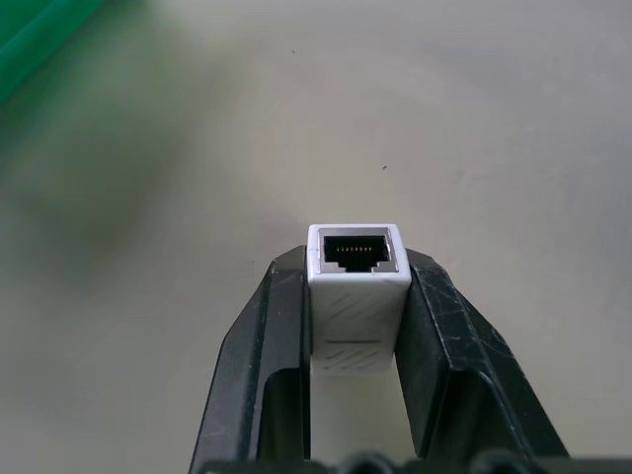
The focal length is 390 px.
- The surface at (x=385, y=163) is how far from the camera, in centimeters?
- About 13.0 cm.
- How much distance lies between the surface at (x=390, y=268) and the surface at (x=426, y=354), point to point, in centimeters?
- Somewhere around 1.8 cm.
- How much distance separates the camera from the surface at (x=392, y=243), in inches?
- Roughly 3.2 in.
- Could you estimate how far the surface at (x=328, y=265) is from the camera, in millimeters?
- The camera is 78 mm from the surface at (x=328, y=265).
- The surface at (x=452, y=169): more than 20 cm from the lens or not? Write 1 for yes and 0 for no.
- 0
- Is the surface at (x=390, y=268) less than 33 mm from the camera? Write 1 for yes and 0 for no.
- 0
